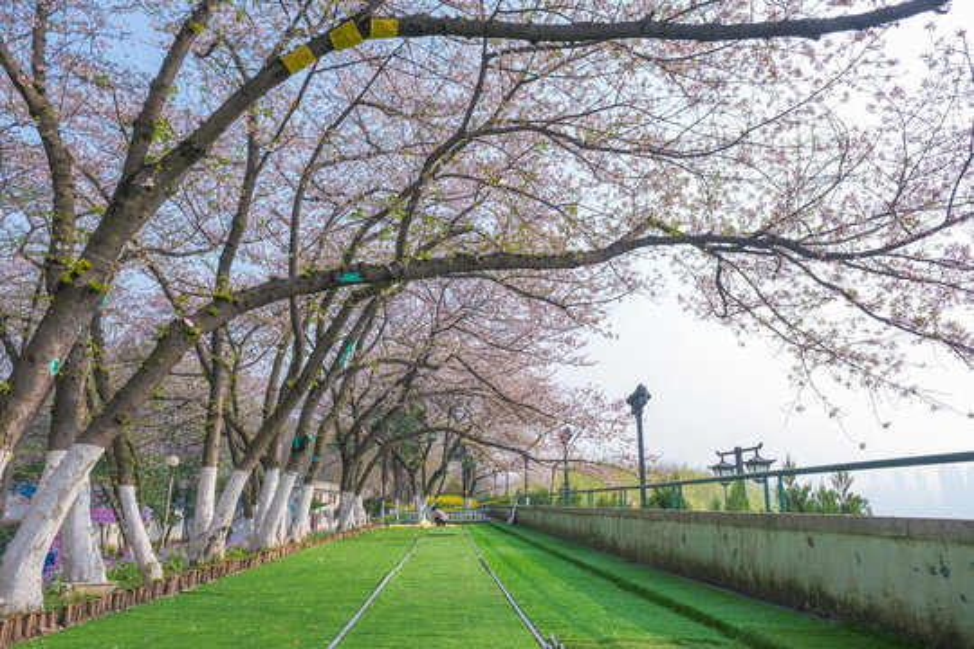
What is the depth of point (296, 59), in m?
6.234
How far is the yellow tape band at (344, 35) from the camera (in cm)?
612.1
